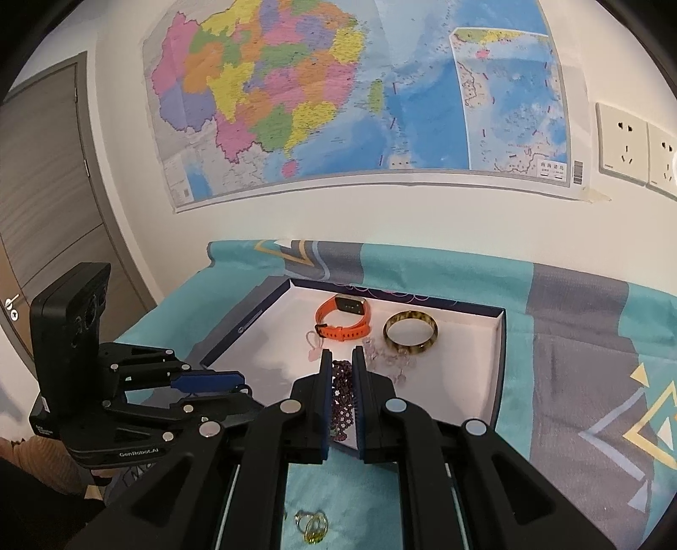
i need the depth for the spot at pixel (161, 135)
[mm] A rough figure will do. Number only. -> 503
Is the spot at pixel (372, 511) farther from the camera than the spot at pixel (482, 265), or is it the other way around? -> spot at pixel (482, 265)
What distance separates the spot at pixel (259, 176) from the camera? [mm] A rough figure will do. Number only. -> 431
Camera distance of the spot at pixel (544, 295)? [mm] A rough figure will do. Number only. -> 267
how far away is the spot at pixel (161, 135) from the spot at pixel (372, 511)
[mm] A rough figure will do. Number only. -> 884
